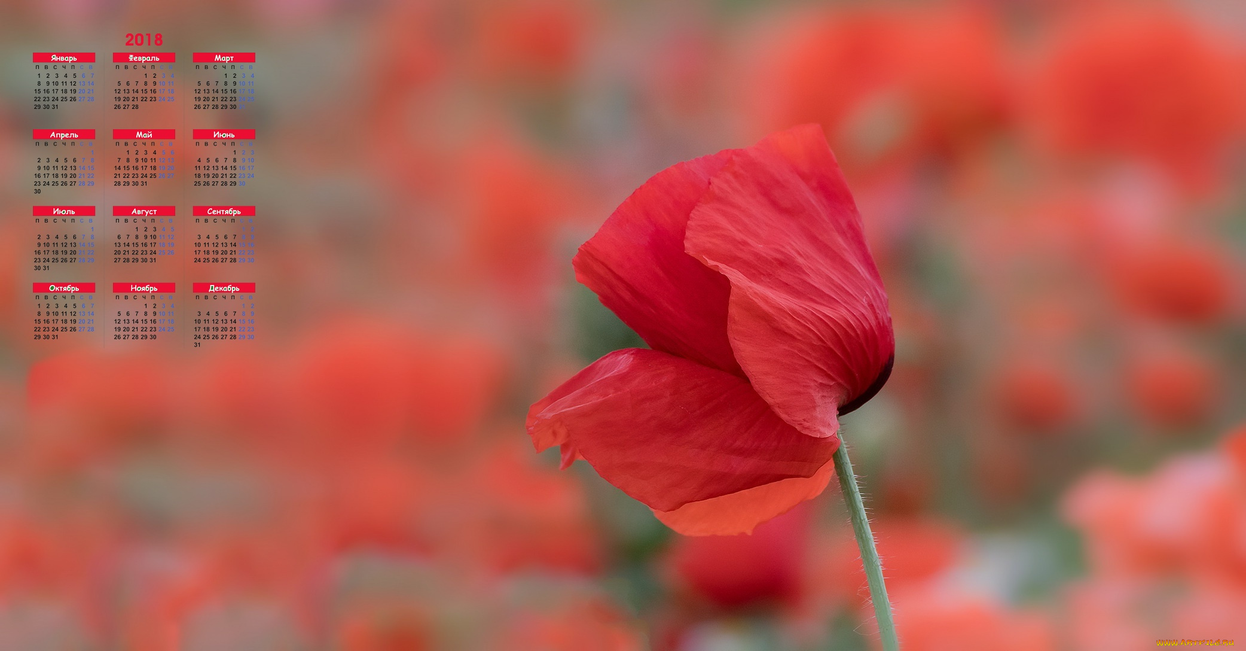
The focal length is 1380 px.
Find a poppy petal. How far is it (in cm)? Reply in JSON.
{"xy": [795, 277], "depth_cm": 20.0}
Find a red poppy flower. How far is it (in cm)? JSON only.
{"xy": [729, 338], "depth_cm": 18.6}
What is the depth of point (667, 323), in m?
0.199
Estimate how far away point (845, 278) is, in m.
0.206
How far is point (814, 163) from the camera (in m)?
0.209
